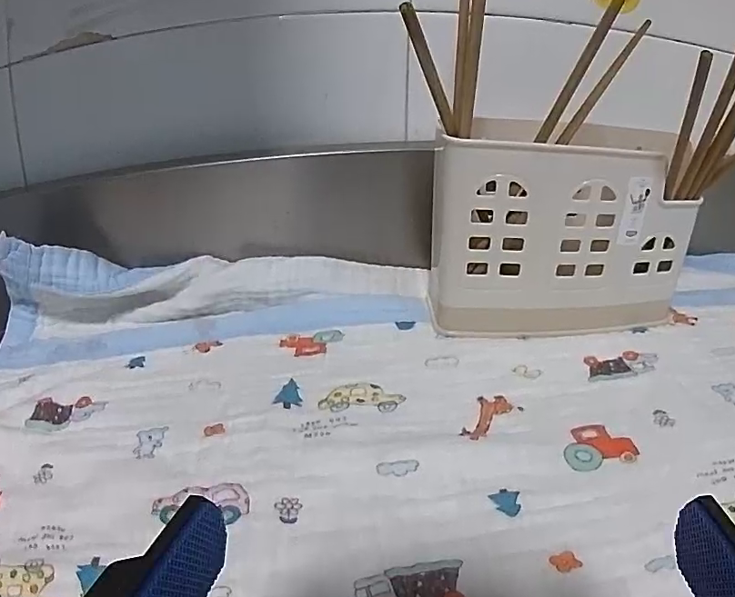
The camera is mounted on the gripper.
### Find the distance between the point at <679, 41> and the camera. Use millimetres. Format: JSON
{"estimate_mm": 419}

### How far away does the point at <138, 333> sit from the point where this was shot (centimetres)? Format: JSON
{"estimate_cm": 40.8}

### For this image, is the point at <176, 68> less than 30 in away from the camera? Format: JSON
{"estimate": true}

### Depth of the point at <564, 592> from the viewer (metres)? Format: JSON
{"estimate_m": 0.208}

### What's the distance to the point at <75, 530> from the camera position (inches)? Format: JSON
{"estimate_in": 9.7}

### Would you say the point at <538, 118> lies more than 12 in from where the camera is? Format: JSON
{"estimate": true}

